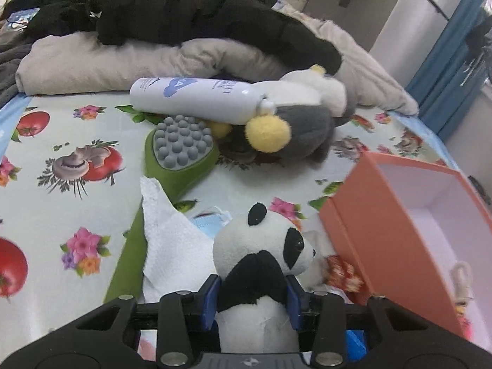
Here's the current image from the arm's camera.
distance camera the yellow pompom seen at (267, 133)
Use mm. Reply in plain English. The distance between the lens and the yellow pompom seen at (267, 133) is 304 mm.
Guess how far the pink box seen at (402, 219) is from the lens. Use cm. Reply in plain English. The pink box seen at (402, 219) appears at a camera distance of 23.8 cm.
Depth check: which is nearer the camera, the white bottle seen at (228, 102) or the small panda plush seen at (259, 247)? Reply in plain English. Comparing the white bottle seen at (228, 102) and the small panda plush seen at (259, 247), the smaller distance from the camera belongs to the small panda plush.
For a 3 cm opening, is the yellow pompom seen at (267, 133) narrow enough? no
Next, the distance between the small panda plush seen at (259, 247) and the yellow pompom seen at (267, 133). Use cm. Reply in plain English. The yellow pompom seen at (267, 133) lies at a distance from the small panda plush seen at (259, 247) of about 20.1 cm.
